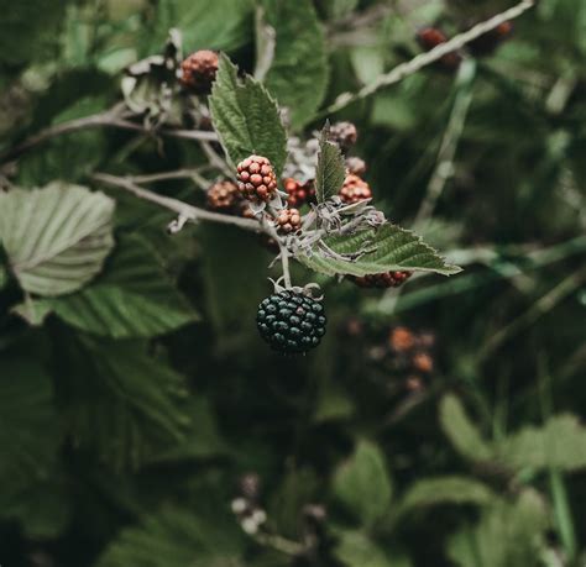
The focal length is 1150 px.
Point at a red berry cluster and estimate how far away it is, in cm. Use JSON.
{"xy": [382, 279], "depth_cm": 30.3}
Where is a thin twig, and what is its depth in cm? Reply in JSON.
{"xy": [178, 204], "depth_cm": 33.8}
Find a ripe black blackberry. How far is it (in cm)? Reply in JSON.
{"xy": [291, 321], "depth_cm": 29.3}
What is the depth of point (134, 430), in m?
0.434
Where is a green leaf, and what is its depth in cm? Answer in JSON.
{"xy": [378, 253], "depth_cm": 29.6}
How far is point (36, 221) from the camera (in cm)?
37.4
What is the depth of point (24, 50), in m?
0.423
